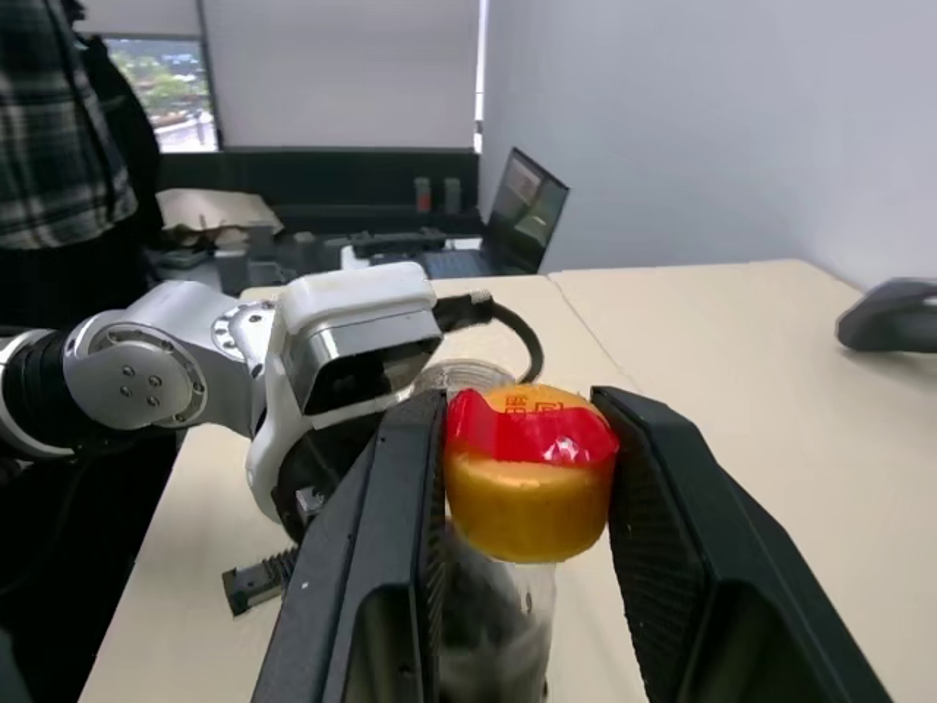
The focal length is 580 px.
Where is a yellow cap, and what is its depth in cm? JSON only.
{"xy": [527, 470], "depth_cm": 8.0}
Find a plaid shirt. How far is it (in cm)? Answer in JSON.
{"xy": [68, 132], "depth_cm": 64.4}
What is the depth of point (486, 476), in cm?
8.0
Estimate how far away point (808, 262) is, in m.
0.778
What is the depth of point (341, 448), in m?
0.191
